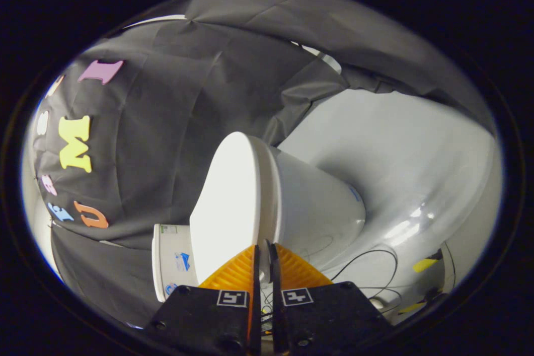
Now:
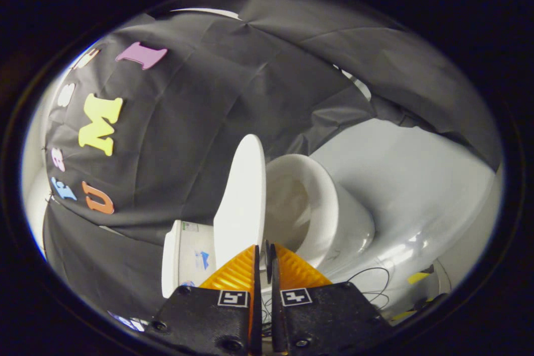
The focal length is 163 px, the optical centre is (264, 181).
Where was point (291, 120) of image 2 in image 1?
[260, 105]
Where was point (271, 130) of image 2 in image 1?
[241, 118]
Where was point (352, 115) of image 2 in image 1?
[323, 88]
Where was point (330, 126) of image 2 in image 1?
[302, 103]
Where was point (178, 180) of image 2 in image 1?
[159, 183]
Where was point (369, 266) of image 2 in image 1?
[367, 249]
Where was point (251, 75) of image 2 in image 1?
[208, 67]
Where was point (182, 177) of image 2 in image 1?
[162, 180]
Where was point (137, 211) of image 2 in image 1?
[129, 221]
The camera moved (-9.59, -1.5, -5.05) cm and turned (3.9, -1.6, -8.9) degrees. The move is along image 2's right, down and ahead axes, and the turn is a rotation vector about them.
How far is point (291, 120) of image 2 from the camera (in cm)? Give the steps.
Same point in image 1: (260, 105)
Lens distortion: too large to triangulate
Depth ≈ 94.1 cm
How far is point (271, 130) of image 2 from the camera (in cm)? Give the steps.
Same point in image 1: (241, 118)
Lens distortion: too large to triangulate
Depth ≈ 96.1 cm
